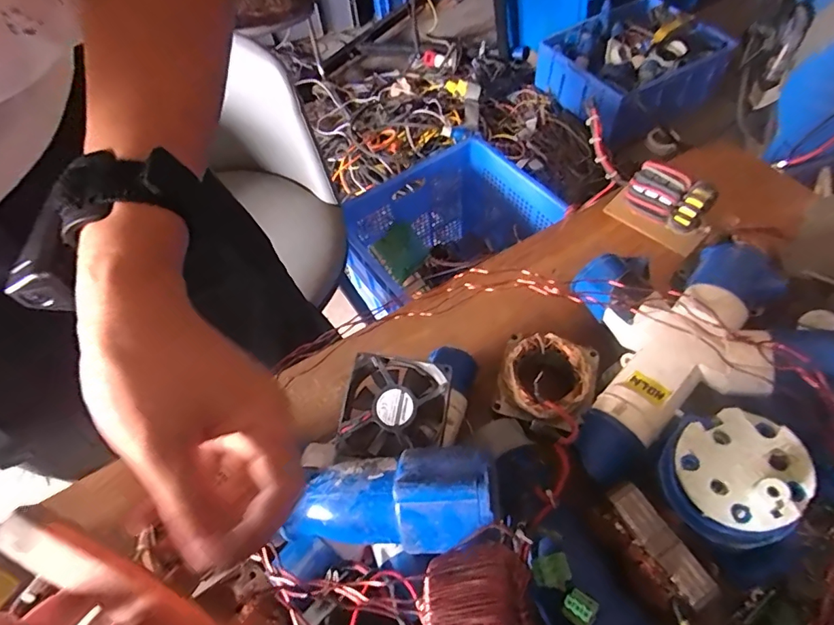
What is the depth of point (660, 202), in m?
0.507
